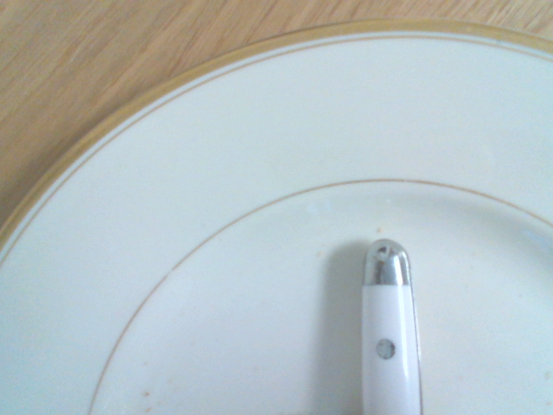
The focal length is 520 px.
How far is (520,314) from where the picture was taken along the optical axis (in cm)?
13.5

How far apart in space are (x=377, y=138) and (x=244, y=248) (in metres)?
0.046

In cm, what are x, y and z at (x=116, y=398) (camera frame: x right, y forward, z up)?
(-4.3, 14.0, -5.2)

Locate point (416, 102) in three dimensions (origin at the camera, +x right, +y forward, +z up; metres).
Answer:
(0.036, 0.135, 0.026)

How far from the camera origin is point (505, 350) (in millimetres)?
134

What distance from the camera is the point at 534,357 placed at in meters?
0.134

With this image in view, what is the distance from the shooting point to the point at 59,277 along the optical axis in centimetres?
13.6

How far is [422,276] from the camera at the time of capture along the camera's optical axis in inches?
5.44

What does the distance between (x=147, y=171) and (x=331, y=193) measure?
0.161 feet

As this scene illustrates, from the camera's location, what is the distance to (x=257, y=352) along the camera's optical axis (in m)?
0.140

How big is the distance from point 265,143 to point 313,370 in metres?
0.061

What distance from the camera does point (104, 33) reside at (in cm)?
16.0

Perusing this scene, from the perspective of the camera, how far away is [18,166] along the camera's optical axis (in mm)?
157

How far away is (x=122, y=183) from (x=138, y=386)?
54mm

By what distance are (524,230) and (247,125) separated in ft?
0.250

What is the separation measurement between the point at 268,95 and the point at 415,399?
84 millimetres

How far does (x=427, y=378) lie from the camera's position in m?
0.136

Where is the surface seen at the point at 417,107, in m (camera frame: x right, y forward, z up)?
(0.036, 0.135, 0.024)
